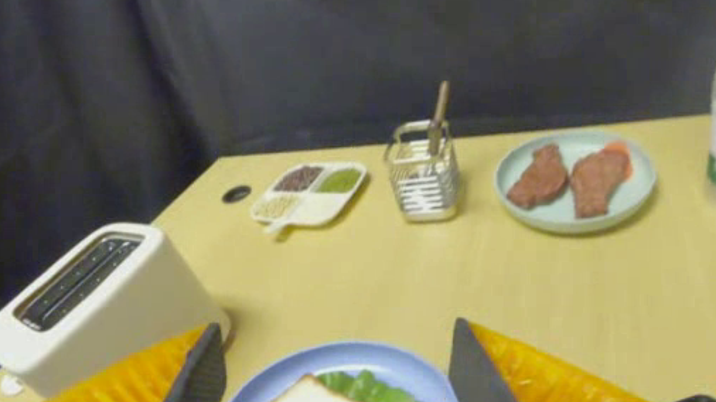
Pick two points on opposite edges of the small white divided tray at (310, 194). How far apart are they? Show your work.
Actual size ≈ 17.1 cm
Edge pixels: (253, 204), (360, 188)
Size in pixels = √((360 − 253)² + (204 − 188)²) = 108 px
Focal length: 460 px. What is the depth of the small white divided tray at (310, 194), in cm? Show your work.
Distance = focal length × actual size / size in pixels = 460 × 17.1 / 108 = 72.8 cm
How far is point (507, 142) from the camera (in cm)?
67.7
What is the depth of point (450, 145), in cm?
58.7
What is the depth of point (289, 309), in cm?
49.4
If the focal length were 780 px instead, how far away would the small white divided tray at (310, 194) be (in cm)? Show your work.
Distance = focal length × actual size / size in pixels = 780 × 17.1 / 108 = 123.5 cm
